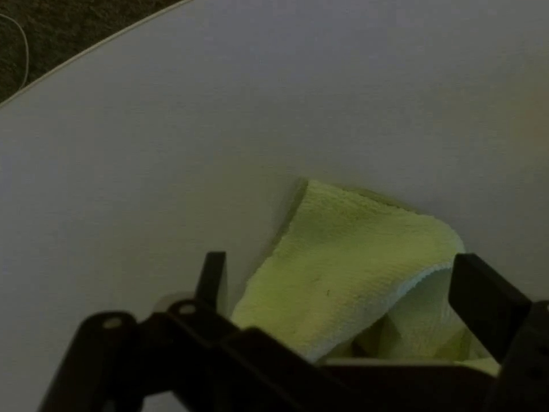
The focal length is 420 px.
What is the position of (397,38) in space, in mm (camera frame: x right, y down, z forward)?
(64, -87, 222)

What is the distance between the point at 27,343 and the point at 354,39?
0.881ft

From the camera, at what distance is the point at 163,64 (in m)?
0.23

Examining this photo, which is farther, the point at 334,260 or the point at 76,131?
the point at 76,131

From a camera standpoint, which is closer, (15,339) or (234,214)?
(234,214)

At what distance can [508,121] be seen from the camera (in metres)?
0.22

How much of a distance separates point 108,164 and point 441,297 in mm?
193

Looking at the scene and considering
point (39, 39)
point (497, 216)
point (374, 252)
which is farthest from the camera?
point (39, 39)

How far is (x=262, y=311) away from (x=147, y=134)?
0.12 meters

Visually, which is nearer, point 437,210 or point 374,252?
point 374,252

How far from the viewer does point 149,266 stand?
249mm

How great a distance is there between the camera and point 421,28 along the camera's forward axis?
220mm

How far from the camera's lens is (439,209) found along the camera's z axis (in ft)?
0.76

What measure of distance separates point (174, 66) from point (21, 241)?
0.14m

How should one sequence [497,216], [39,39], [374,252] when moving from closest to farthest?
[374,252] < [497,216] < [39,39]

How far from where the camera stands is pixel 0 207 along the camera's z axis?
0.25 meters

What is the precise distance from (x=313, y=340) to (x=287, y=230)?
6.4cm

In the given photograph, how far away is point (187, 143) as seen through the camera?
23.8 cm

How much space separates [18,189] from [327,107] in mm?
191

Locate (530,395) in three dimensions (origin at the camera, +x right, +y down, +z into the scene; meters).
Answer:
(0.046, 0.034, 0.077)

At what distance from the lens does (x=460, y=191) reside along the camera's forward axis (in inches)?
9.01

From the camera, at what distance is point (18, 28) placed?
3.131 ft

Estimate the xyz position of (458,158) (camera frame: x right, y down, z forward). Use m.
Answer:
(0.098, -0.025, 0.227)
